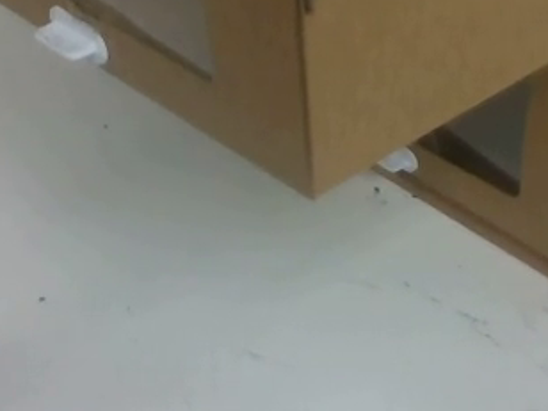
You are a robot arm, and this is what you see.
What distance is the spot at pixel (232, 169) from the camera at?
It's about 64.4 centimetres away.

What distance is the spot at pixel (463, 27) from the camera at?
It's about 35.9 centimetres away.

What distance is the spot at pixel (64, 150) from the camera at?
It's about 67.5 centimetres away.

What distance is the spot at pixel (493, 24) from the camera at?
It's about 36.9 centimetres away.

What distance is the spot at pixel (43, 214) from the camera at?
It's about 62.2 centimetres away.

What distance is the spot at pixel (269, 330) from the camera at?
It's about 53.0 centimetres away.

